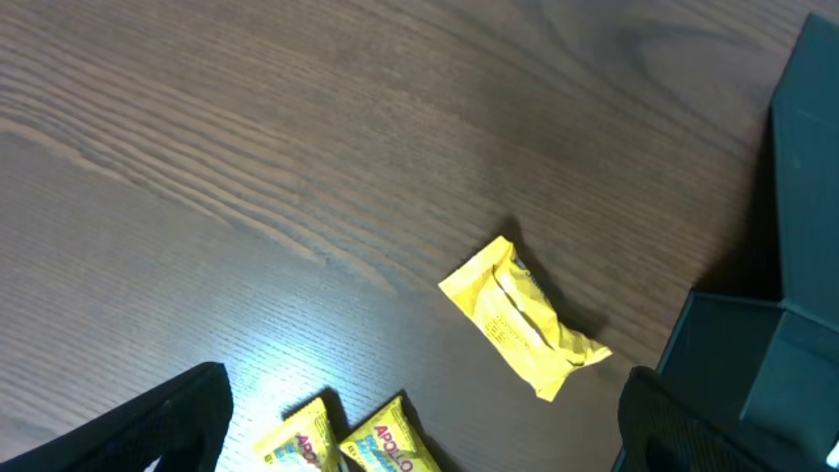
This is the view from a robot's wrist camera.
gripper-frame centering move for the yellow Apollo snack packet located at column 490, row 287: 0.05 metres to the right, 0.09 metres down.
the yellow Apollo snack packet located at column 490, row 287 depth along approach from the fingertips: 0.17 metres.
